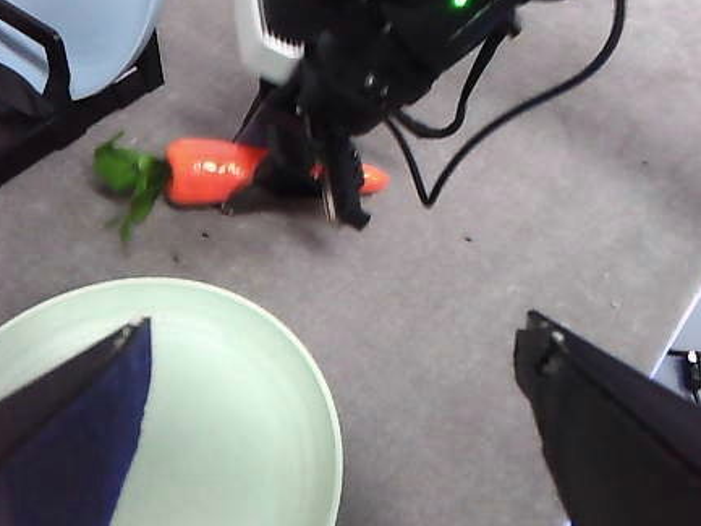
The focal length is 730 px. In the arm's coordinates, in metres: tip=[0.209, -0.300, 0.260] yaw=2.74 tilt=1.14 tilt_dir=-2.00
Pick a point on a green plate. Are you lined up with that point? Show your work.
Green plate: at (237, 449)
Spot straight below the gripper: below the image
Error right in the image: about -0.037 m
Error up in the image: about 0.094 m
Image right, in the arm's axes = (cos(yaw), sin(yaw)) = (cos(2.74), sin(2.74)) = (-0.920, 0.391)
Image up, in the arm's axes = (-sin(yaw), cos(yaw)) = (-0.391, -0.920)
Move = error right * image right + error up * image up = -0.037 * (-0.920, 0.391) + 0.094 * (-0.391, -0.920) = (-0.003, -0.101) m
Goal = tip + move = (0.209, -0.300) + (-0.003, -0.101) = (0.206, -0.401) m
Distance to move = sqrt((-0.003)^2 + (-0.101)^2) = 0.101 m
Lined up (within 0.02 m)? 0.101 >= 0.02, so no
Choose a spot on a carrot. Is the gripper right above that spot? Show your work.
Carrot: at (212, 169)
Spot straight below the gripper: below the image
Error right in the image: about -0.065 m
Error up in the image: about 0.255 m
Image right, in the arm's axes = (cos(yaw), sin(yaw)) = (cos(2.74), sin(2.74)) = (-0.920, 0.391)
Image up, in the arm's axes = (-sin(yaw), cos(yaw)) = (-0.391, -0.920)
Move = error right * image right + error up * image up = -0.065 * (-0.920, 0.391) + 0.255 * (-0.391, -0.920) = (-0.040, -0.260) m
Goal = tip + move = (0.209, -0.300) + (-0.040, -0.260) = (0.169, -0.560) m
Distance to move = sqrt((-0.040)^2 + (-0.260)^2) = 0.263 m
Lined up (within 0.02 m)? 0.263 >= 0.02, so no
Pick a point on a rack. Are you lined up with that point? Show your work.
Rack: at (18, 110)
Spot straight below the gripper: below the image
Error right in the image: about -0.202 m
Error up in the image: about 0.314 m
Image right, in the arm's axes = (cos(yaw), sin(yaw)) = (cos(2.74), sin(2.74)) = (-0.920, 0.391)
Image up, in the arm's axes = (-sin(yaw), cos(yaw)) = (-0.391, -0.920)
Move = error right * image right + error up * image up = -0.202 * (-0.920, 0.391) + 0.314 * (-0.391, -0.920) = (0.063, -0.368) m
Goal = tip + move = (0.209, -0.300) + (0.063, -0.368) = (0.272, -0.668) m
Distance to move = sqrt(0.063^2 + (-0.368)^2) = 0.373 m
Lined up (within 0.02 m)? 0.373 >= 0.02, so no
